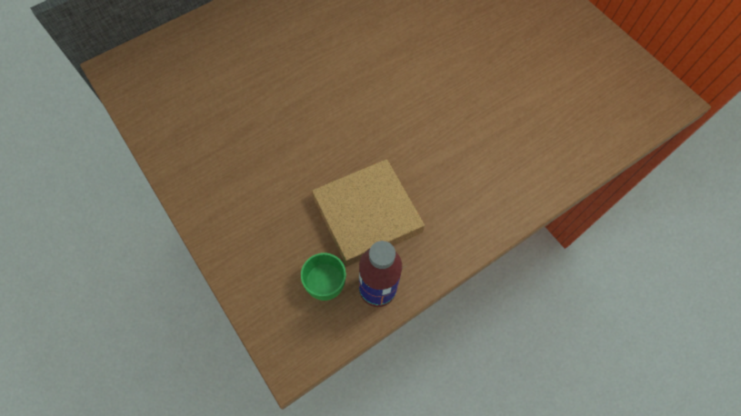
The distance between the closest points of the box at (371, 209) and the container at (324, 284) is 0.8 cm.
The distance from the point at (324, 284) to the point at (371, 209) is 12.8 cm.
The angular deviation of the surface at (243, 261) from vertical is 90°.
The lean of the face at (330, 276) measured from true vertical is 90°.
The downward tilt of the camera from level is 66°.
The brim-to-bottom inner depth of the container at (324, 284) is 3.4 cm.
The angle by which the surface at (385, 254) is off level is 0°.
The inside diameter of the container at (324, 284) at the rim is 5.7 cm.
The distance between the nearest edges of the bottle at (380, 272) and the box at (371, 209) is 2.2 cm.
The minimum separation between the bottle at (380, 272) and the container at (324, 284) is 1.9 cm.
